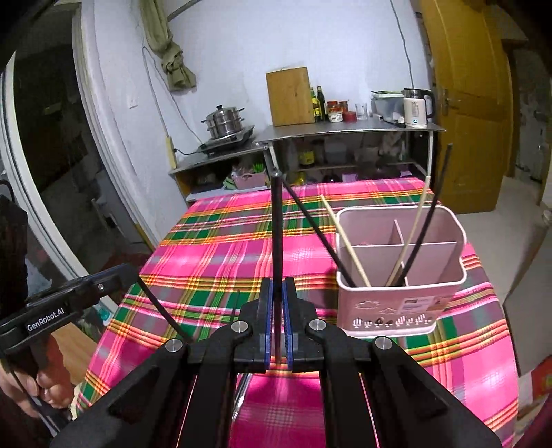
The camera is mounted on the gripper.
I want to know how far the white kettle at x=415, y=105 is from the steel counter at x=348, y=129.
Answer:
Straight line: 44.7 centimeters.
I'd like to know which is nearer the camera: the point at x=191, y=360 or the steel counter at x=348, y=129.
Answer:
Looks like the point at x=191, y=360.
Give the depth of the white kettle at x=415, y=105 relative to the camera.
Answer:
It's roughly 83.8 centimeters from the lens.
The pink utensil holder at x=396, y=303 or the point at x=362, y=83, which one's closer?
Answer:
The pink utensil holder at x=396, y=303 is the nearer one.
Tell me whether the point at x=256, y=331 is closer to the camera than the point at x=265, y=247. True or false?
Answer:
true
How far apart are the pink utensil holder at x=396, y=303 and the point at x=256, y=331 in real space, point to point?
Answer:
Around 17.8 centimeters.
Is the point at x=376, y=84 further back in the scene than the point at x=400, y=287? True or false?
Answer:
true
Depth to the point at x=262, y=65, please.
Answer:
The point at x=262, y=65 sits about 122.5 centimeters away.
